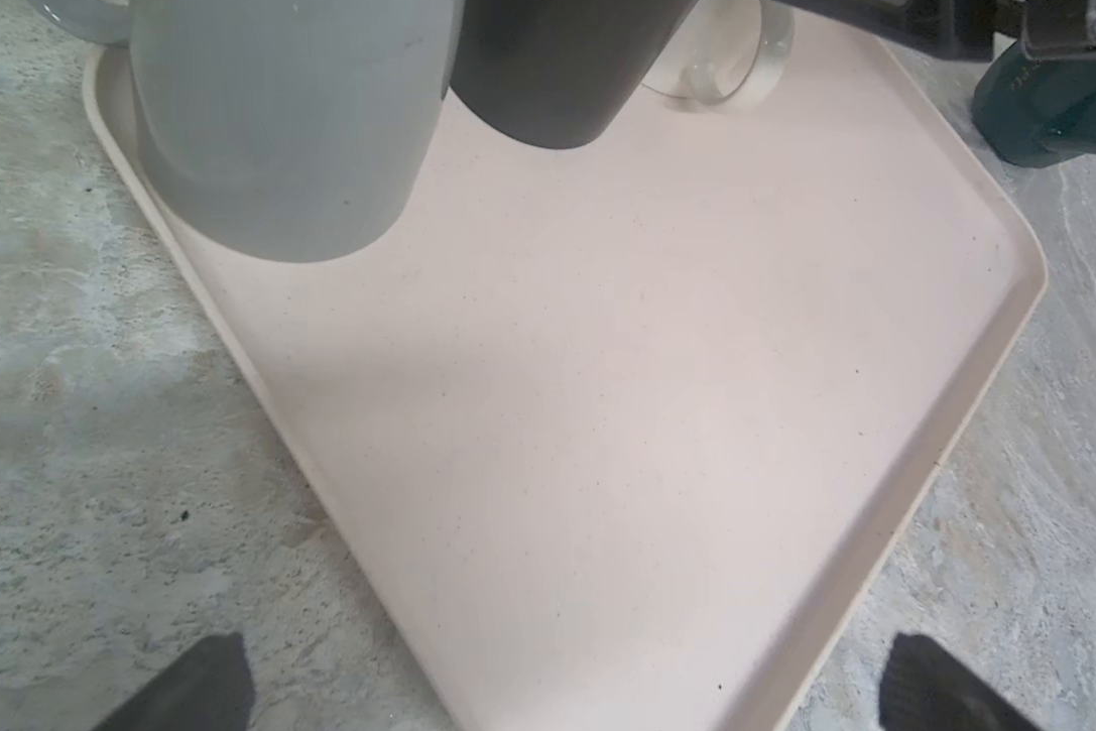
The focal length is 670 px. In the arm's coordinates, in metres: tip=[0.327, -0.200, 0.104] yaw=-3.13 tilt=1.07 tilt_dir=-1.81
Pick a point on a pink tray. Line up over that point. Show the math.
Pink tray: pixel (621, 400)
Where the gripper would land: (401, 701)
Error right in the image ≈ 0.065 m
Error up in the image ≈ 0.082 m
Image right, in the arm's axes = (cos(yaw), sin(yaw)) = (cos(-3.13), sin(-3.13)) = (-1.000, -0.012)
Image up, in the arm's axes = (-sin(yaw), cos(yaw)) = (0.012, -1.000)
Move = error right × image right + error up × image up = 0.065 × (-1.000, -0.012) + 0.082 × (0.012, -1.000) = (-0.064, -0.083) m
New position = tip + move = (0.327, -0.200) + (-0.064, -0.083) = (0.263, -0.283) m
Length of the move = √((-0.064)² + (-0.083)²) = 0.105 m
Lined up before the move (within 0.02 m)? 0.105 ≥ 0.02, so no
